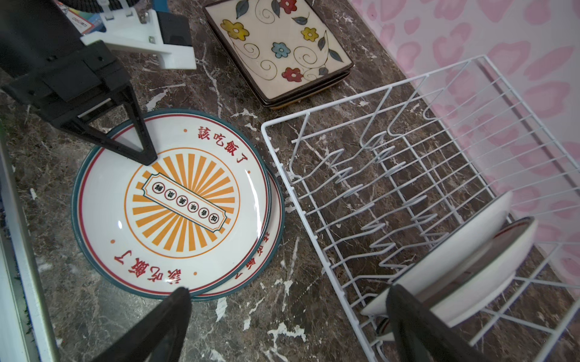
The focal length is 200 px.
Gripper needs to go left or right to reach the square floral plate at pixel (291, 58)?

Right, as far as I can tell.

Teleop check — nudging the hand 30 cm forward, would it still be short of the square floral plate at pixel (291, 58)? True or false?

true

For the tool to point directly at the square floral plate at pixel (291, 58), does it move up or down in the camera picture?

Up, in the image.

